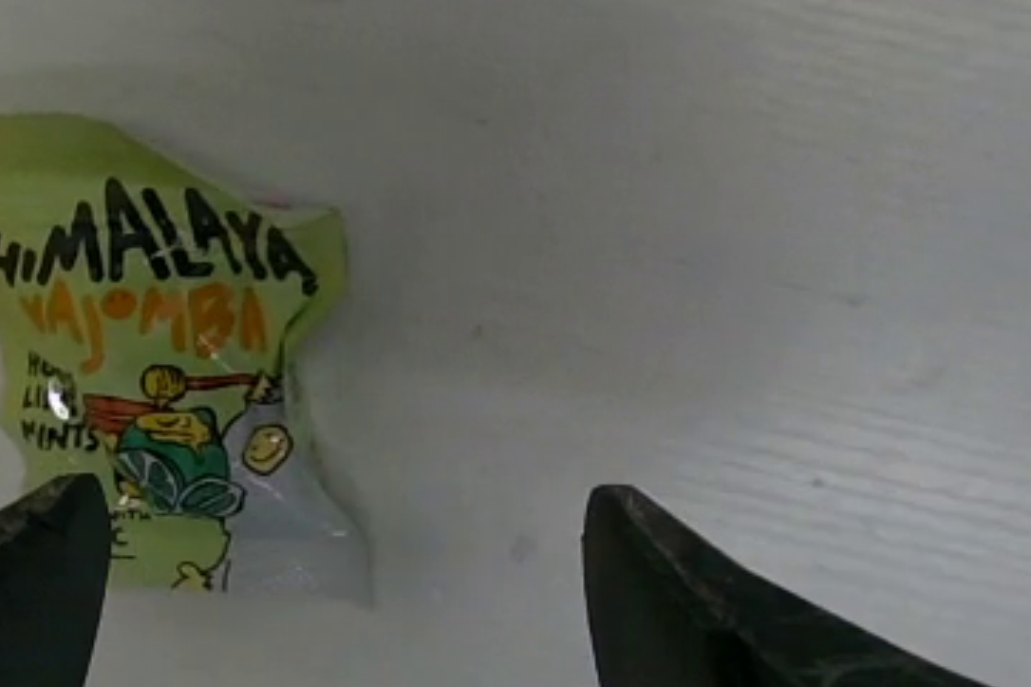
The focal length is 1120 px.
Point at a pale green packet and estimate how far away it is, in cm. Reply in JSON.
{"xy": [152, 300], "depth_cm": 21.5}
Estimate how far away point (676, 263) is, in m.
0.201
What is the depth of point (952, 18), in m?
0.180
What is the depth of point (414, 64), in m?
0.203
